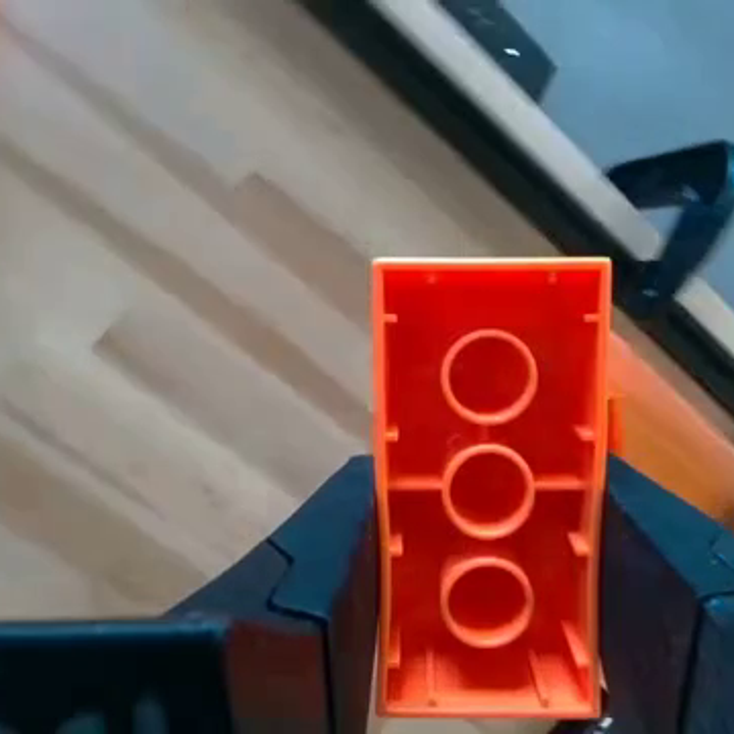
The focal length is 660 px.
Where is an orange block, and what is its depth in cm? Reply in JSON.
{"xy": [490, 325], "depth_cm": 9.0}
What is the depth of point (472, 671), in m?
0.093
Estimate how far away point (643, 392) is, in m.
0.330
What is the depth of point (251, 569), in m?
0.068
